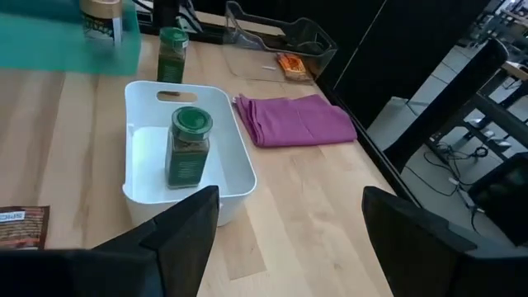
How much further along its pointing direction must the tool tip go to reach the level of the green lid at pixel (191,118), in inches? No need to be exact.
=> Close to 8 inches.
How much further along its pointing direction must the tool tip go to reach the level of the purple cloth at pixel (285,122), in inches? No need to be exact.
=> Close to 16 inches.
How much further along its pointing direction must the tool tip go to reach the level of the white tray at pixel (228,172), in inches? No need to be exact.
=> Close to 10 inches.
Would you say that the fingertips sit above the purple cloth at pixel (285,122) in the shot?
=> No.
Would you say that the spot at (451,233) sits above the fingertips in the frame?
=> No.
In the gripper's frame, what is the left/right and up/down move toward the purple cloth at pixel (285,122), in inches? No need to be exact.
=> Move 1 inch to the right and 3 inches down.
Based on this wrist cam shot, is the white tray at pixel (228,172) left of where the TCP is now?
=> Yes
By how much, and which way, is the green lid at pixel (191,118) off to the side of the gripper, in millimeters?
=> I'd say 91 millimeters to the left.
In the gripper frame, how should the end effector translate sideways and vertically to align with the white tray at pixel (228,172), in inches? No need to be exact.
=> The sideways and vertical offset from the gripper's axis to the white tray at pixel (228,172) is 3 inches to the left and 4 inches down.
